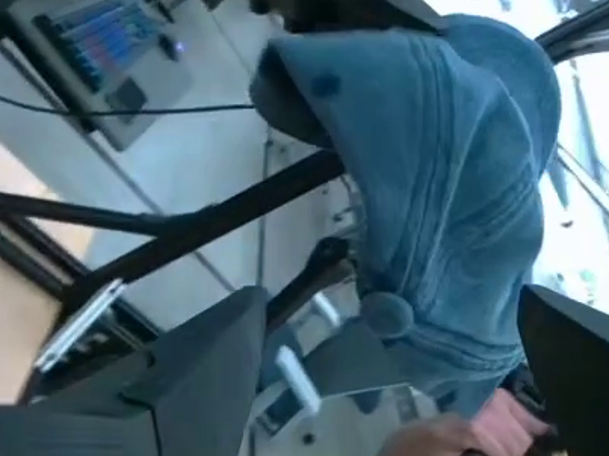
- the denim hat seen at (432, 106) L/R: right
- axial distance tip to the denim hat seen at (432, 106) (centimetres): 10.0
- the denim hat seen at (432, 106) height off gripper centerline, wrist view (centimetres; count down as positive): -3.0
